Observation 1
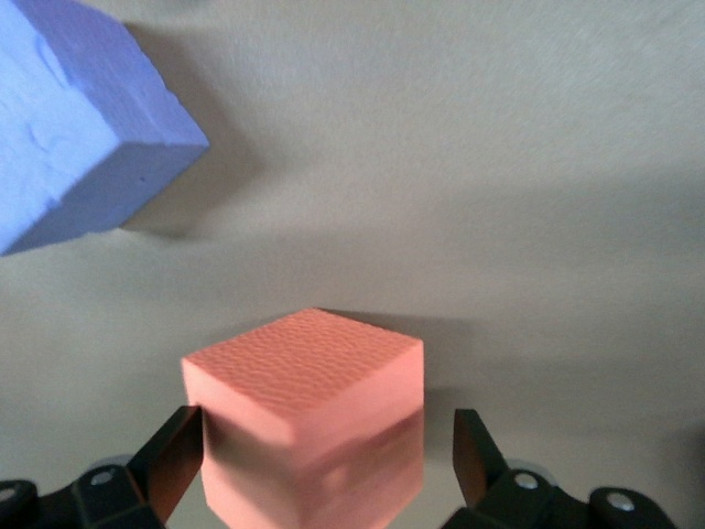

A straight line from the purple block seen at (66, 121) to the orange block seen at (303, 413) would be 10.4 cm long.
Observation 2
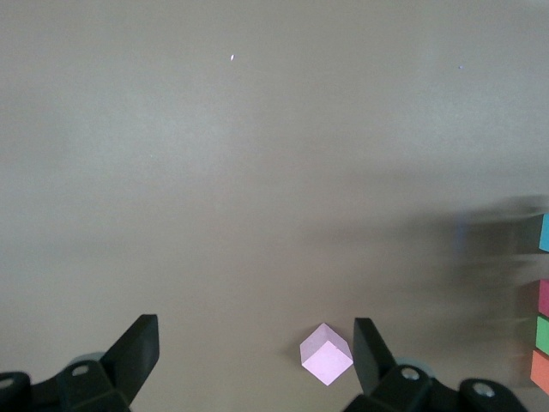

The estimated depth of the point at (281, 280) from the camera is 58.7 cm.
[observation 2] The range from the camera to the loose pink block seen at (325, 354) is 54.5 cm.
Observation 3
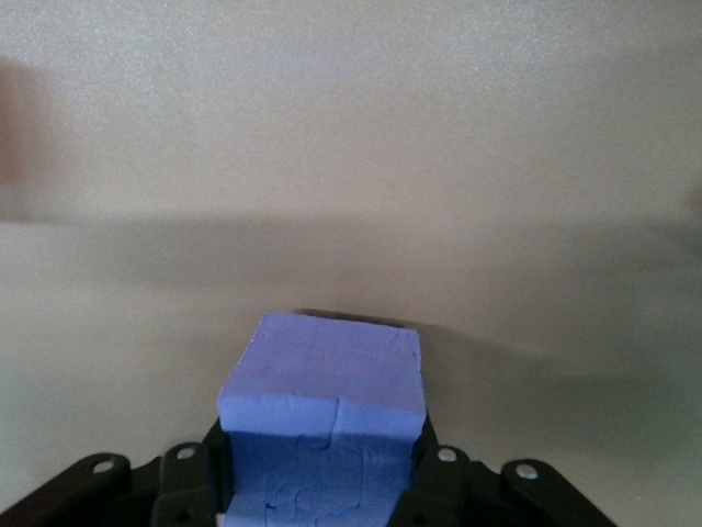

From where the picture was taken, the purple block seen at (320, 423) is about 12.4 cm away.
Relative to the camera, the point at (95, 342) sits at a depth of 20.3 cm.
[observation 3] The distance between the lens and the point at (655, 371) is 18.0 cm.
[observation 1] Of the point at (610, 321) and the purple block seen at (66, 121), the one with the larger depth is the point at (610, 321).
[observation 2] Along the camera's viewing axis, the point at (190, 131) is 54.5 cm out.
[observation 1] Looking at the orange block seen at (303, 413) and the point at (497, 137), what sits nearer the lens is the orange block seen at (303, 413).
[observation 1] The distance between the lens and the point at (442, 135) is 15.9 cm.
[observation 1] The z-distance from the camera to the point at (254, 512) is 13.9 cm.
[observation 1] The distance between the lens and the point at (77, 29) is 13.1 cm.
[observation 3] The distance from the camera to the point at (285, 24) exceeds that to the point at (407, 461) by 3.0 cm.
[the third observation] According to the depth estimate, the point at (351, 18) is 15.2 cm from the camera.
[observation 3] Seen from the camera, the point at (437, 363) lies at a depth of 18.9 cm.
